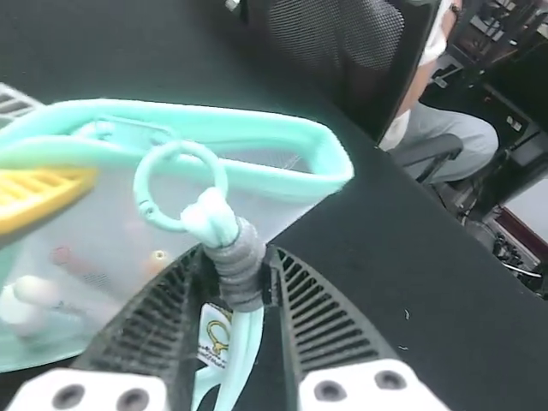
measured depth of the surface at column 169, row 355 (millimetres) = 84
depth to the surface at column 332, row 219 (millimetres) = 411
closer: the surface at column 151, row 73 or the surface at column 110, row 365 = surface at column 110, row 365
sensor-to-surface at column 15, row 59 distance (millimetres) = 391
